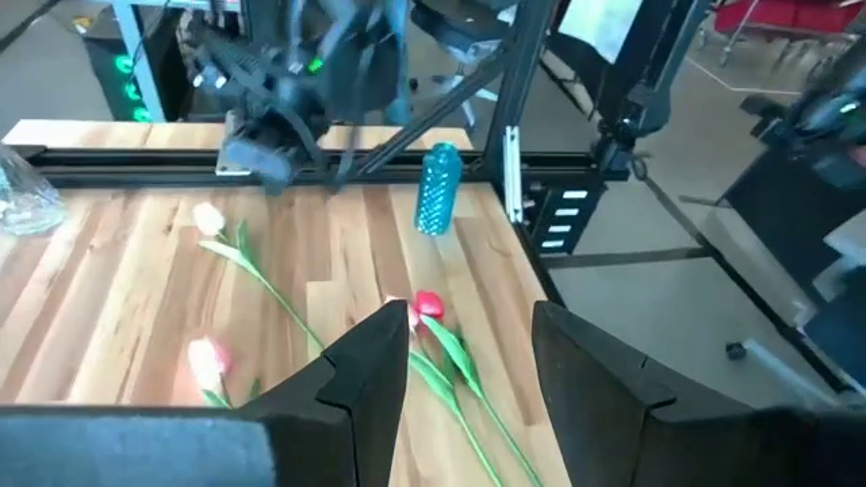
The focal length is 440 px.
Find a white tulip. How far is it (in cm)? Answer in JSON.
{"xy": [209, 218], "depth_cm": 58.4}
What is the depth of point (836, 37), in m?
4.125
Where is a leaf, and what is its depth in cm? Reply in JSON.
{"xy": [447, 337], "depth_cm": 50.0}
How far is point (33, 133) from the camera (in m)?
0.679
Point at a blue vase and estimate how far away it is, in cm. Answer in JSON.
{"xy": [443, 163], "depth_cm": 58.5}
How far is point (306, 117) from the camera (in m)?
0.387
